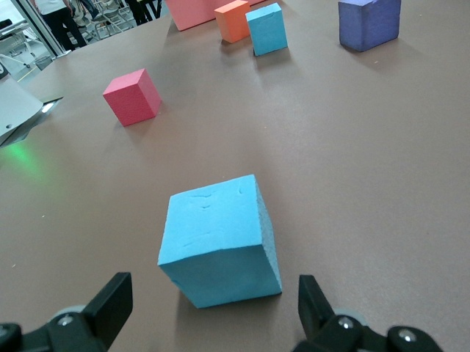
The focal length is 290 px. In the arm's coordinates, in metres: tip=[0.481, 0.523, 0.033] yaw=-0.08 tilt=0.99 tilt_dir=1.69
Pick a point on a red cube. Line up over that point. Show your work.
Red cube: pixel (131, 94)
Going straight down, the gripper lands at: (240, 311)
Gap right in the picture ≈ -0.153 m
Gap up in the picture ≈ 0.329 m
Picture right, in the arm's axes = (cos(yaw), sin(yaw)) = (cos(-0.08), sin(-0.08)) = (0.997, -0.080)
Picture up, in the arm's axes = (-sin(yaw), cos(yaw)) = (0.080, 0.997)
Move = gap right × picture right + gap up × picture up = -0.153 × (0.997, -0.080) + 0.329 × (0.080, 0.997) = (-0.126, 0.340) m
Goal = tip + move = (0.481, 0.523) + (-0.126, 0.340) = (0.355, 0.863) m
Distance to move = √((-0.126)² + 0.340²) = 0.363 m
Lined up already (within 0.02 m)? 0.363 ≥ 0.02, so no
